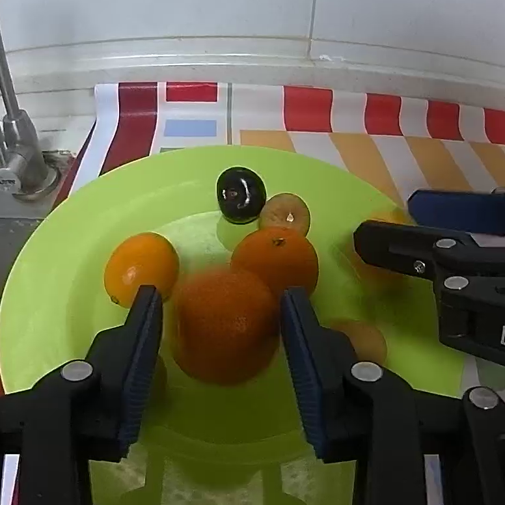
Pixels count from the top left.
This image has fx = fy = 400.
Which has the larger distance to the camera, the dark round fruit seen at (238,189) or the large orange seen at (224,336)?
The dark round fruit
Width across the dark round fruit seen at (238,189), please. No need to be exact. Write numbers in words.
Three centimetres
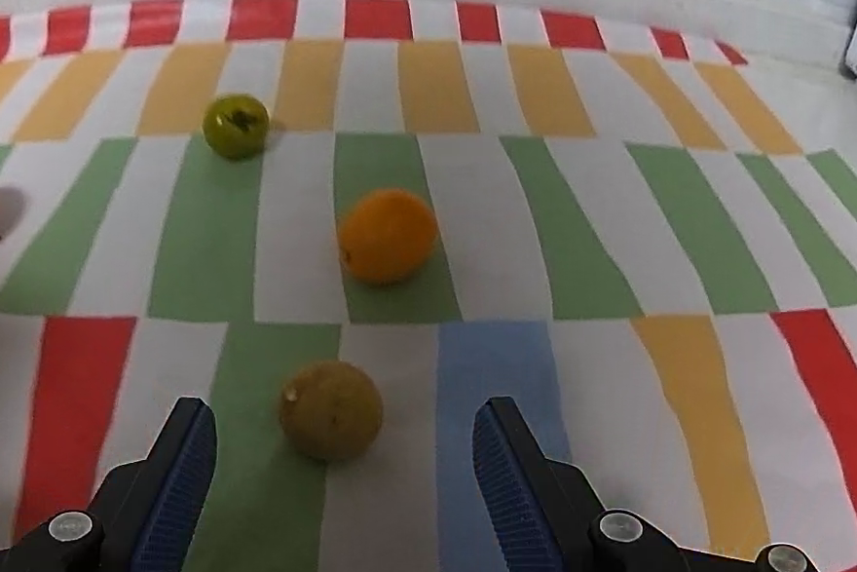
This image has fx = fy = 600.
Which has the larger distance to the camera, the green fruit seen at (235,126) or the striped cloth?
The green fruit
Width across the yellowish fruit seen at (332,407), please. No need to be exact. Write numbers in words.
Three centimetres
